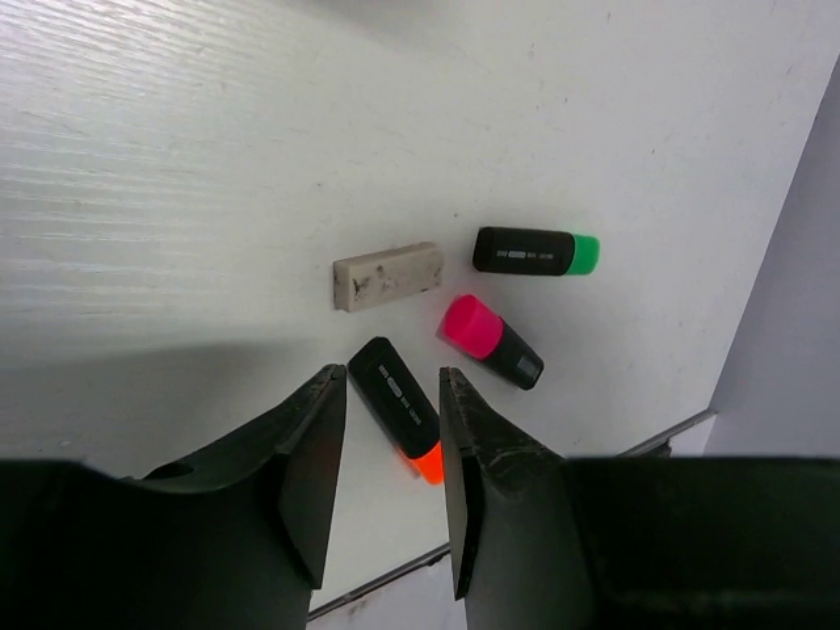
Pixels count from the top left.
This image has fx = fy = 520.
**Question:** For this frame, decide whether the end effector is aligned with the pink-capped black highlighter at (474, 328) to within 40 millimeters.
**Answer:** Nope

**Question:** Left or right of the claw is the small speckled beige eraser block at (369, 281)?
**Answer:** Left

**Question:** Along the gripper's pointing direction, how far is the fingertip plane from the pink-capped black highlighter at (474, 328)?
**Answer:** 85 millimeters

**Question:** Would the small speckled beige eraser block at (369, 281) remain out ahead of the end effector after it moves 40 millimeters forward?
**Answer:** Yep

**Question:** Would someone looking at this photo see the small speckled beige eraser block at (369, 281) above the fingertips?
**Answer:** Yep

